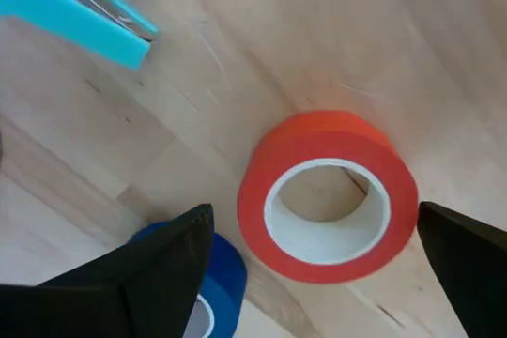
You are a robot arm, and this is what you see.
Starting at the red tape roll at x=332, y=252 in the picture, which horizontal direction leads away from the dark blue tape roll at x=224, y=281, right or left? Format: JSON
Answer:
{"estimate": "right"}
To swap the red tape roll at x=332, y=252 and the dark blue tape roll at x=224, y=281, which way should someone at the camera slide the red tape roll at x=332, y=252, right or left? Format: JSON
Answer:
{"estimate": "left"}
